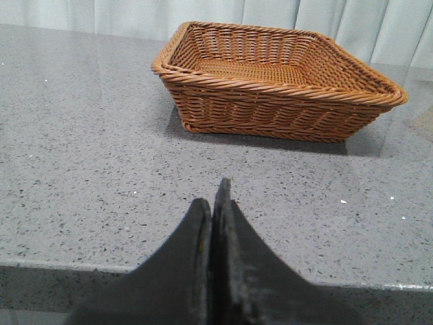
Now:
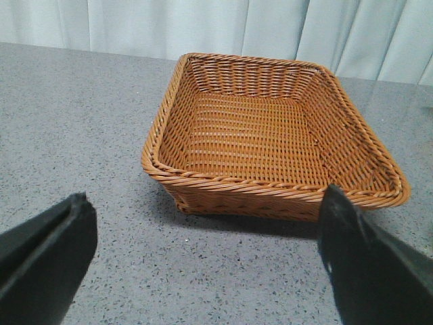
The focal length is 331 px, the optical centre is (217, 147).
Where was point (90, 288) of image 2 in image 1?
[103, 172]
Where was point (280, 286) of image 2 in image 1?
[287, 179]
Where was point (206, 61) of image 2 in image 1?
[207, 29]
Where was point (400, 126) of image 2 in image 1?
hidden
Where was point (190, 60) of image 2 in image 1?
[192, 27]
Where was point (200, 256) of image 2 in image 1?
[209, 158]
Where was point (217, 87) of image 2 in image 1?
[218, 54]
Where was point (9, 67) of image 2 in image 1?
[17, 39]
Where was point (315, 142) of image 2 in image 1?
hidden
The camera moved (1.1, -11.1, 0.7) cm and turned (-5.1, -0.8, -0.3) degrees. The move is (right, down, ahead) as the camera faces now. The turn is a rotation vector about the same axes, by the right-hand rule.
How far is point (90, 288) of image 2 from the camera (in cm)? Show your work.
Same point in image 1: (103, 172)
Lens distortion: small
Without the rotation = (103, 172) rotated by (5.1, 0.8, 0.3) degrees = (108, 142)
Parallax in y = 142 - 288 = -146 px
Pixels from centre = 142 - 147 = -5 px
Depth = (focal length * move down - pixels from centre * move ahead) / parallax = (331 * (-11.1) - (-5) * 0.7) / (-146) = (-3674.1 - (-3.5)) / (-146) = -3670.6 / (-146) = 25.1 cm
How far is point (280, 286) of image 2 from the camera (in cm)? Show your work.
Same point in image 1: (287, 179)
Lens distortion: small
Without the rotation = (287, 179) rotated by (5.1, 0.8, 0.3) degrees = (291, 150)
Parallax in y = 150 - 286 = -136 px
Pixels from centre = 150 - 147 = 3 px
Depth = (focal length * move down - pixels from centre * move ahead) / parallax = (331 * (-11.1) - 3 * 0.7) / (-136) = (-3674.1 - 2.1) / (-136) = -3676.2 / (-136) = 27.0 cm
